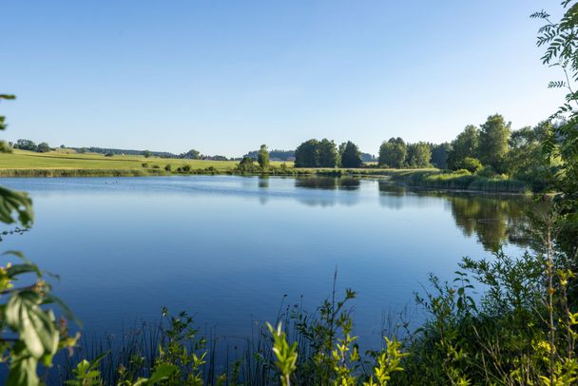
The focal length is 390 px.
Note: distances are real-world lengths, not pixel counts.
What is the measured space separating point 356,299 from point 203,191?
128 feet

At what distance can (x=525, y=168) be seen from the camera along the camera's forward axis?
49.2 meters

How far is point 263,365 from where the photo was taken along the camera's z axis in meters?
5.89

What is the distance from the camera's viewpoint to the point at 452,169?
67.8 metres

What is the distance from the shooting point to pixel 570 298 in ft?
17.5

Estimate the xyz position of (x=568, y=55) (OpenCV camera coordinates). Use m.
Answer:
(3.35, -1.64, 4.72)

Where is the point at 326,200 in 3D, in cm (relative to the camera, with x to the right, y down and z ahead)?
(387, 74, 4072)

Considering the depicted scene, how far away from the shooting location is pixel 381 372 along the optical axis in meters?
2.58

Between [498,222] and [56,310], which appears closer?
[56,310]

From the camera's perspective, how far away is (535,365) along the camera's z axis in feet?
11.5

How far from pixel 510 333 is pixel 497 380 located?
19.3 inches

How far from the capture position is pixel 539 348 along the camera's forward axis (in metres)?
3.28

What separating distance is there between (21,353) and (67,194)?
44.0 m

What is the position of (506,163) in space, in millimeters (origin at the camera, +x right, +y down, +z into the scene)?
(31109, -4289, 56531)

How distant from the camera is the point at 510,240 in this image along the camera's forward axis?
19797 mm

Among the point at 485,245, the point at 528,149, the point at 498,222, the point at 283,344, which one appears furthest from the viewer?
the point at 528,149

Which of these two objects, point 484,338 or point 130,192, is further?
point 130,192

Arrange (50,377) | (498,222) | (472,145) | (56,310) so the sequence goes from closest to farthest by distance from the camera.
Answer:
(50,377) < (56,310) < (498,222) < (472,145)

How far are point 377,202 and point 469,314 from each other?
3451 cm

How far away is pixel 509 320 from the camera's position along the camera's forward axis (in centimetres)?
396

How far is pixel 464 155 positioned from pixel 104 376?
71.0m

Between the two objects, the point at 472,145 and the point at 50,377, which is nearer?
the point at 50,377

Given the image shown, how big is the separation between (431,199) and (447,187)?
16103 millimetres
